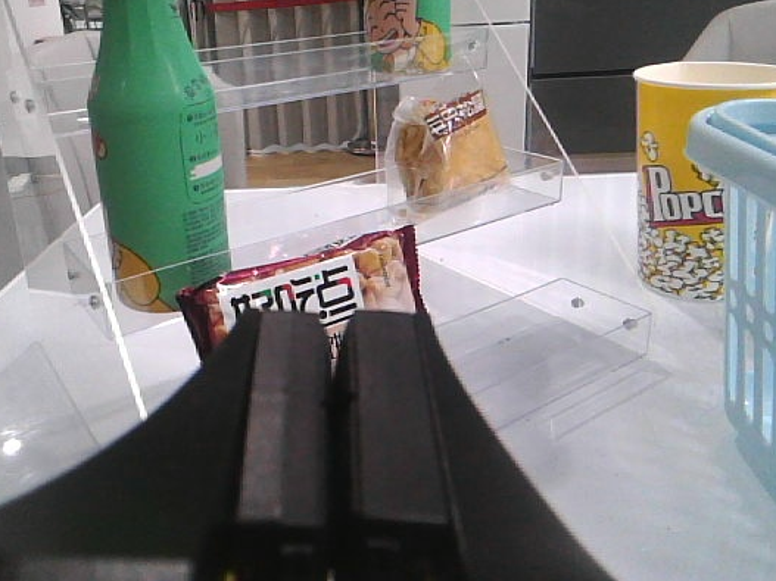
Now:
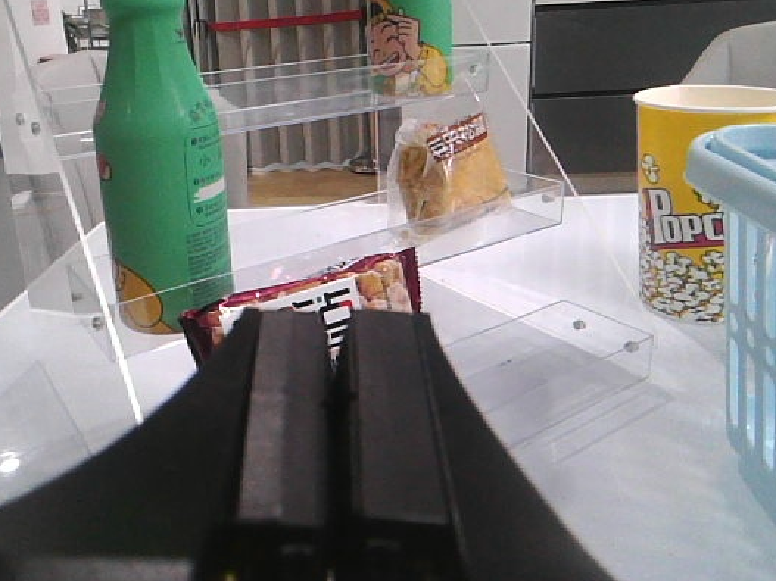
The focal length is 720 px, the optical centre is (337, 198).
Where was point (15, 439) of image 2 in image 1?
[15, 418]
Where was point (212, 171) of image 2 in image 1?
[208, 148]
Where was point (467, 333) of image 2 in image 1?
[465, 311]
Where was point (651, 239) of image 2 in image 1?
[650, 216]
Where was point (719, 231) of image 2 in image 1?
[718, 208]
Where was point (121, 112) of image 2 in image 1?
[116, 89]
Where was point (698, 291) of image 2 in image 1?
[697, 269]
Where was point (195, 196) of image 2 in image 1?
[191, 173]
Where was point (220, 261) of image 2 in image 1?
[217, 239]
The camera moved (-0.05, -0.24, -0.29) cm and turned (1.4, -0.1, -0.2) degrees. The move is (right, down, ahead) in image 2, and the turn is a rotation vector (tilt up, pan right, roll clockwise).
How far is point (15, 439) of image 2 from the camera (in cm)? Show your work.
Same point in image 1: (15, 418)
Lens distortion: small
With the camera's turn undone = (15, 418) rotated by (-1.4, 0.1, 0.2) degrees = (13, 436)
Shift in y = 436 − 439 = -3 px, too small to triangulate
Depth ≈ 47.9 cm
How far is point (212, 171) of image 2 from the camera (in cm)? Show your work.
Same point in image 1: (208, 148)
Lens distortion: small
With the camera's turn undone = (208, 148) rotated by (-1.4, 0.1, 0.2) degrees = (210, 165)
Shift in y = 165 − 171 = -6 px, too small to triangulate
Depth ≈ 38.2 cm
